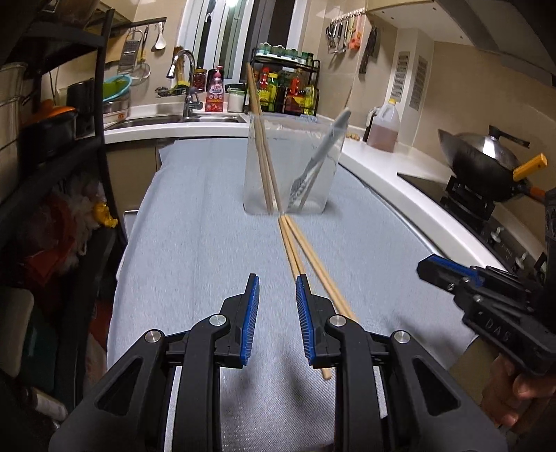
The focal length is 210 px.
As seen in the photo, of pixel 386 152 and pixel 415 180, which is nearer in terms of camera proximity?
pixel 415 180

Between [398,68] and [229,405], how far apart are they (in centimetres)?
127.1

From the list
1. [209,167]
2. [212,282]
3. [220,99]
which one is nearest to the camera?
[212,282]

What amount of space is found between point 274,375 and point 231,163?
46.9 cm

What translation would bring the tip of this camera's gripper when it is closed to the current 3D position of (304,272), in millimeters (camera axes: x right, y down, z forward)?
(31, 20, 119)

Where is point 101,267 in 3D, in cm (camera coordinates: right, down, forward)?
(-61.2, 14.5, 54.0)

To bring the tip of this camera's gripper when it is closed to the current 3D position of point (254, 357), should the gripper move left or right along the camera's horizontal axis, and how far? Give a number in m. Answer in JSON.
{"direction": "left", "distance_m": 0.020}

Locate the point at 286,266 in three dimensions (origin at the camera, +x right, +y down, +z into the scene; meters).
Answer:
(0.010, 0.049, 0.255)

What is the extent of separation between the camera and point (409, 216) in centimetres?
38.3

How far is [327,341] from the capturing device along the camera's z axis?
0.07 meters

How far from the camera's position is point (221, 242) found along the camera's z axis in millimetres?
271

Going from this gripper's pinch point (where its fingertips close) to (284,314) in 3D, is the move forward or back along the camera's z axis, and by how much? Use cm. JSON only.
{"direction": "forward", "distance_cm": 6.8}

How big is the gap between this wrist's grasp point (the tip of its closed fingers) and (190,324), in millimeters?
105

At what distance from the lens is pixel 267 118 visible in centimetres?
25.4

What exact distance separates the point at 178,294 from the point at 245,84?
4.298 ft

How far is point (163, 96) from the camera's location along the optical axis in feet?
2.76

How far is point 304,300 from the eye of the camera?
94 mm

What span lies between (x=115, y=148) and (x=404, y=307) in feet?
3.06

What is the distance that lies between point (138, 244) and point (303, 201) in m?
0.26

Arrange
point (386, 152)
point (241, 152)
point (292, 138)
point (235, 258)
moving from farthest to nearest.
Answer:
point (386, 152)
point (241, 152)
point (292, 138)
point (235, 258)

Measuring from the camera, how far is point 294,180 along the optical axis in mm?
331

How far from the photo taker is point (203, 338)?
0.07 m

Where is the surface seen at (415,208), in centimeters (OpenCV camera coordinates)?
(27.7, -3.6, 36.7)

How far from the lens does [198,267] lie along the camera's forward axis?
0.23 meters

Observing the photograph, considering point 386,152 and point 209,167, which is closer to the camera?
point 209,167

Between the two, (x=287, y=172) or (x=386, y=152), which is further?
(x=386, y=152)

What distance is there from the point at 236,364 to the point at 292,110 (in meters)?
1.25
